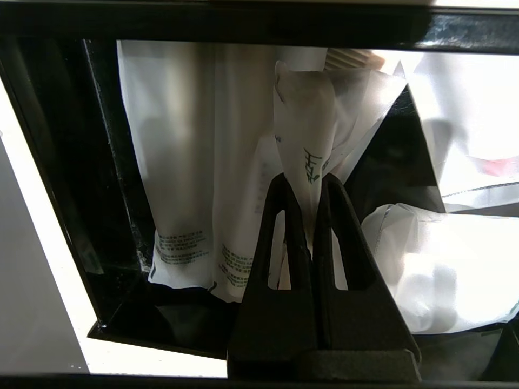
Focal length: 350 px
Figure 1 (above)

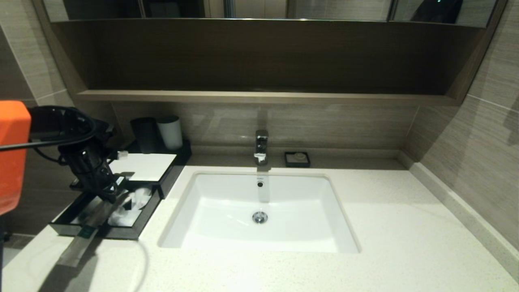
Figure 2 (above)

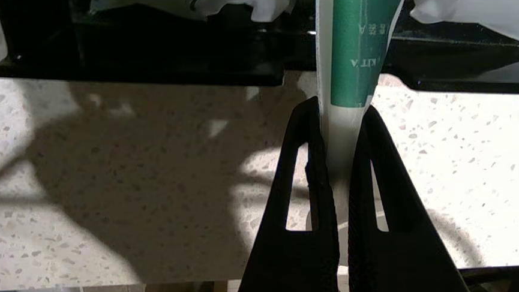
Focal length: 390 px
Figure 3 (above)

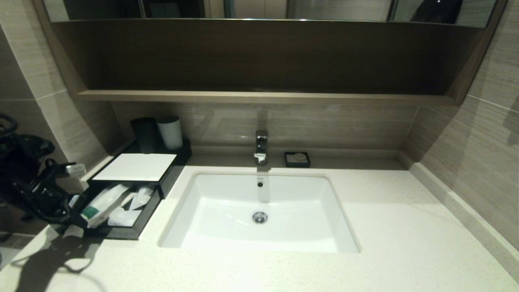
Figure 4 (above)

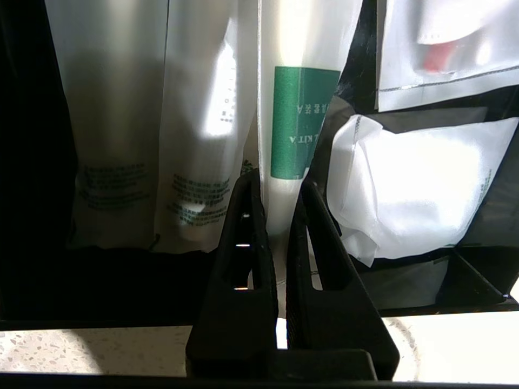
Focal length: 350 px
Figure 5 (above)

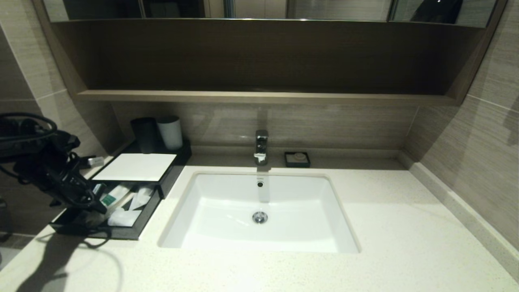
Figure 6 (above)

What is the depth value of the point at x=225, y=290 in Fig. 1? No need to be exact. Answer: 16 cm
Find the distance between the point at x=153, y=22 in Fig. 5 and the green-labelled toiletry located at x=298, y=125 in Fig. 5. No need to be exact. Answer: 6 cm
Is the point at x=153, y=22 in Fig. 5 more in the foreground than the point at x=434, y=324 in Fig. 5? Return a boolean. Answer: True
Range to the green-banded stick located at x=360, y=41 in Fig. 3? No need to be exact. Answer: 9 cm
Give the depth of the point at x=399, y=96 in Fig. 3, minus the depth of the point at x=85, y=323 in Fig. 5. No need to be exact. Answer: 6 cm
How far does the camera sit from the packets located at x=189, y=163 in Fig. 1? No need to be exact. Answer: 14 cm
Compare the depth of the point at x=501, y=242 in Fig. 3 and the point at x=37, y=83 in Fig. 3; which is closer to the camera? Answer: The point at x=37, y=83 in Fig. 3
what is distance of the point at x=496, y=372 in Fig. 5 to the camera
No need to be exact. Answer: 26 cm
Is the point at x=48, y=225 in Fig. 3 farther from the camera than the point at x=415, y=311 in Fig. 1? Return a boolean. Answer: True
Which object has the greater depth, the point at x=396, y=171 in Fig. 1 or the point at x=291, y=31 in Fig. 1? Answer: The point at x=396, y=171 in Fig. 1
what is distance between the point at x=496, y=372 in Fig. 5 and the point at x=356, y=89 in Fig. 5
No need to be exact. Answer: 25 cm
